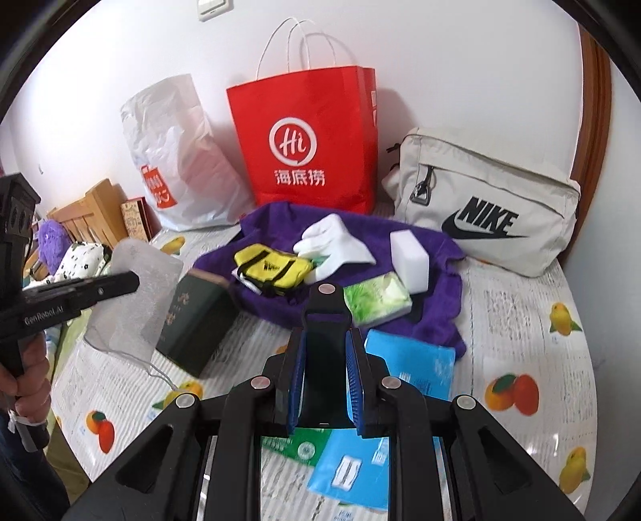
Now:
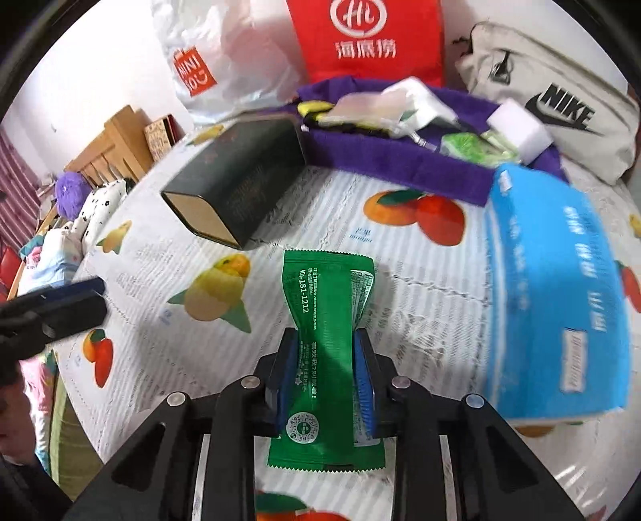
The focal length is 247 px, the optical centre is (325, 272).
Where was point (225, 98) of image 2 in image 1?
[184, 217]
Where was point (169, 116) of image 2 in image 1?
[143, 199]
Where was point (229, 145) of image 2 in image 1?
[182, 308]
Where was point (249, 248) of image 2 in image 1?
[202, 378]
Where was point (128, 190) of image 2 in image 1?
[106, 257]
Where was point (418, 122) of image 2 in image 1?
[329, 269]
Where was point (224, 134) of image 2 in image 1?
[179, 287]
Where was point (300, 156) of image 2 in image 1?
[234, 307]
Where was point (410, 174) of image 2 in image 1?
hidden
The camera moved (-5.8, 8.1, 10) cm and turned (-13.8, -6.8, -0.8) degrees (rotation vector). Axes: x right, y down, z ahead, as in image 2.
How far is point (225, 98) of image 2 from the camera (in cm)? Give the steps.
Same point in image 1: (184, 217)
Lens distortion: too large to triangulate
Depth by eye ≈ 32.1 cm
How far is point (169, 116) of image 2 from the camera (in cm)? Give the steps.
Same point in image 1: (143, 199)
Lens distortion: too large to triangulate
Depth by eye ≈ 57.3 cm
